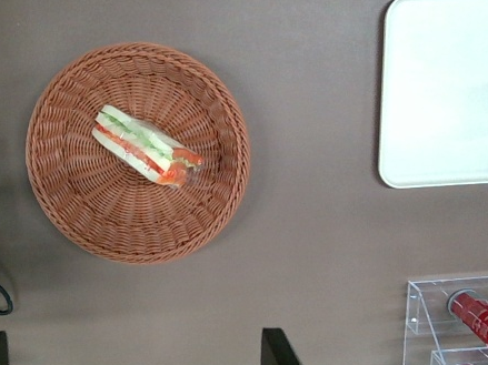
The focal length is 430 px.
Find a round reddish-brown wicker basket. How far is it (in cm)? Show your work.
Pixel: (93, 219)
Edge pixels: (26, 153), (249, 153)
Apparent size = 249 - 26 = 223 px
Real size ≈ 29.2 cm
Distance from the camera = focal length × real size / apparent size = 430 × 29.2 / 223 = 56.3 cm
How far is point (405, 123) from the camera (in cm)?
60.8
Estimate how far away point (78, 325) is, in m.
0.690
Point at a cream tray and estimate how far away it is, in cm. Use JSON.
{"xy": [448, 84], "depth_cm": 59.5}
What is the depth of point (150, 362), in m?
0.706
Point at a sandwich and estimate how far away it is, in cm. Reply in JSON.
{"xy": [146, 143], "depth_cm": 51.1}
